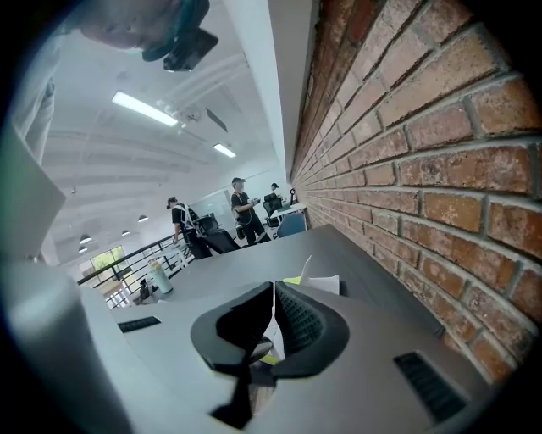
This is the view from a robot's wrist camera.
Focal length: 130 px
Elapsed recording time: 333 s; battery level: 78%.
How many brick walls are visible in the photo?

One brick wall.

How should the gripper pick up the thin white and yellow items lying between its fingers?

It should close its fingers gently around them and lift slowly so that they are not creased or bent.

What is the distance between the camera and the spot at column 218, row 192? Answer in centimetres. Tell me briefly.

Maybe 476.8 centimeters.

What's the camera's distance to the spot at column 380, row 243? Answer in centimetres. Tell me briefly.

Close to 32.3 centimeters.

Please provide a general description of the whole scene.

The photo shows an indoor space with a white ceiling, bright strip lights and a brick wall along the right side. A dark gripper reaches over a grey surface on which some white and yellow items lie. In the background, people in dark clothing stand near chairs and a railing.

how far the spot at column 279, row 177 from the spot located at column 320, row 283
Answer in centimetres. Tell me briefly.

It comes to 461.3 centimeters.

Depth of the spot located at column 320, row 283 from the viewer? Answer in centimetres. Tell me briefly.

The depth is 34.2 centimeters.

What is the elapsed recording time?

The elapsed recording time is 333 s.

